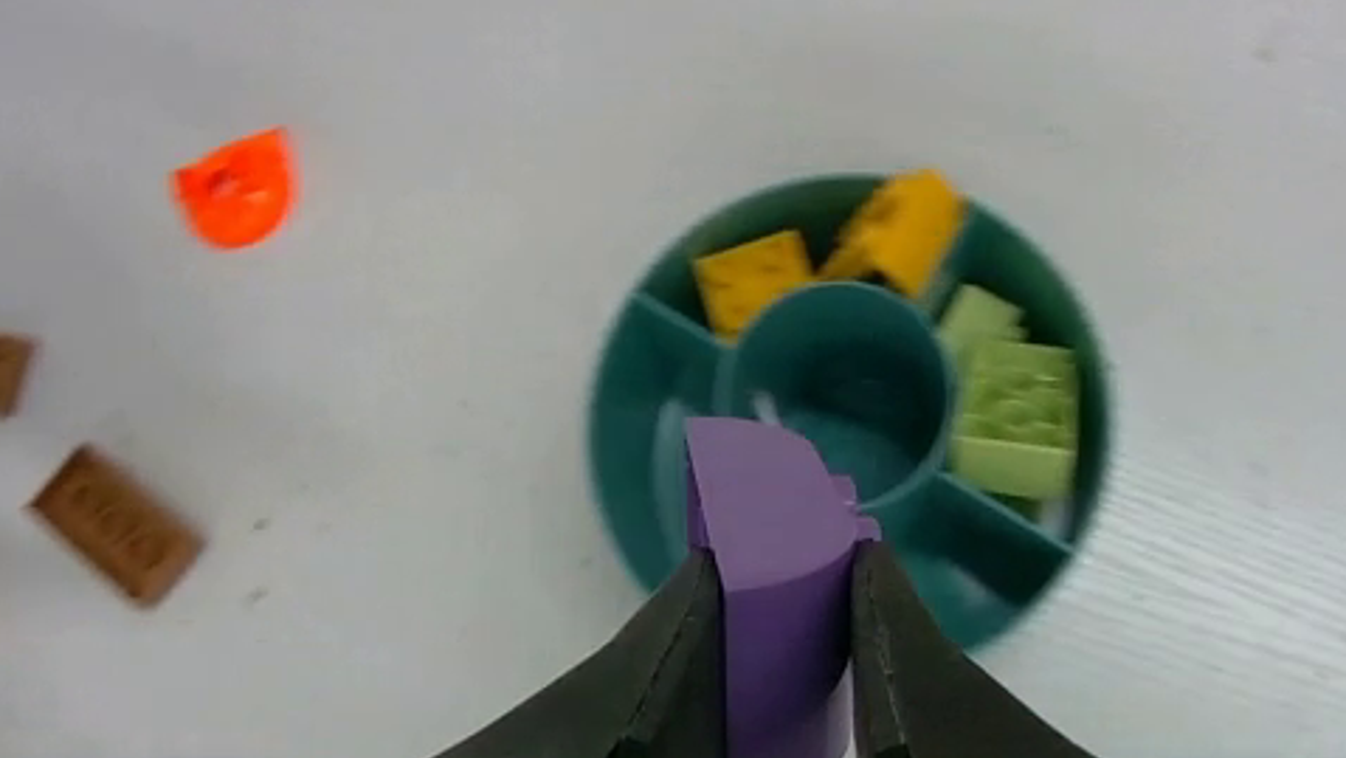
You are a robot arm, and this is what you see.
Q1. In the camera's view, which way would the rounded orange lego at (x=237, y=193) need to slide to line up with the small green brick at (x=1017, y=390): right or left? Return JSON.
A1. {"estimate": "right"}

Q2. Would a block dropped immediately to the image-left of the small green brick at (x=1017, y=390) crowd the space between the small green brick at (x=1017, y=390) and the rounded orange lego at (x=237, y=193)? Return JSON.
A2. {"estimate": "yes"}

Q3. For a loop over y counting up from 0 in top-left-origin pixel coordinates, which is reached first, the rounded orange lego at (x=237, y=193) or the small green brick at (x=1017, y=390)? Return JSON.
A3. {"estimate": "the rounded orange lego"}

